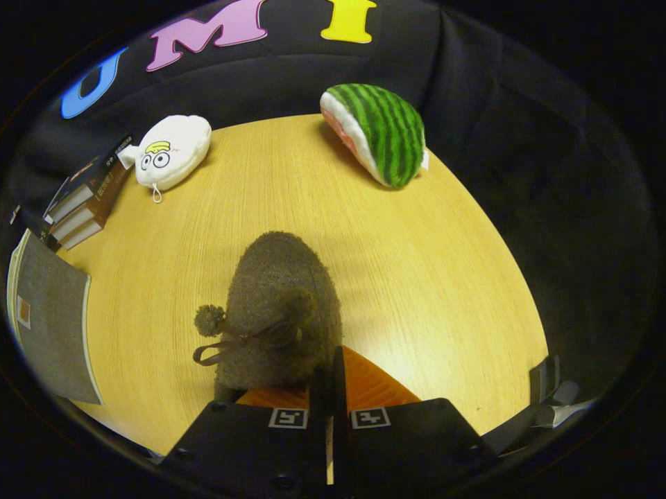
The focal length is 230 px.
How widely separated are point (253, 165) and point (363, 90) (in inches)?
9.42

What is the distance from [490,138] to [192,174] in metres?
0.797

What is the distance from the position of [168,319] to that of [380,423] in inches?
10.25

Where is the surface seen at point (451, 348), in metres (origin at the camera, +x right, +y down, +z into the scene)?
(0.124, 0.116, 0.192)

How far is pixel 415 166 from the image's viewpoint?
0.962 feet

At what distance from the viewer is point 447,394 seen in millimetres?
162

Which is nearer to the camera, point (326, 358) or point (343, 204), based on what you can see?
point (326, 358)

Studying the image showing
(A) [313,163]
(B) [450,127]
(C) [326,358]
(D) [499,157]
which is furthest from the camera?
(B) [450,127]

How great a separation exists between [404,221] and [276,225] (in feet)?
0.547

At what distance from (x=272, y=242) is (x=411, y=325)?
0.161 m

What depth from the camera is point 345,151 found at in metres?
0.390

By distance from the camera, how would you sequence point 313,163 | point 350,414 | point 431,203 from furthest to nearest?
1. point 313,163
2. point 431,203
3. point 350,414

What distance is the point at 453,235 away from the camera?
278mm

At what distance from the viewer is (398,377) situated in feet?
0.582

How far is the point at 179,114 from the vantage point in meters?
0.446

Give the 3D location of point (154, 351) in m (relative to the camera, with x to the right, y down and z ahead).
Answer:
(-0.212, 0.135, 0.179)

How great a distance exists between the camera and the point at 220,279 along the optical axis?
0.775 feet

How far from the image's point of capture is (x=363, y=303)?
22.3cm

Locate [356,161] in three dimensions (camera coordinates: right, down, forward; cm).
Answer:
(4.2, -17.7, 36.9)

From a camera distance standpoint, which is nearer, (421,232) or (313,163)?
(421,232)

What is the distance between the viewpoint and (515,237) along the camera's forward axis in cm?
54.1

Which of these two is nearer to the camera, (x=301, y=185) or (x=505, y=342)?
(x=505, y=342)

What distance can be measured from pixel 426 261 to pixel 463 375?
157 millimetres
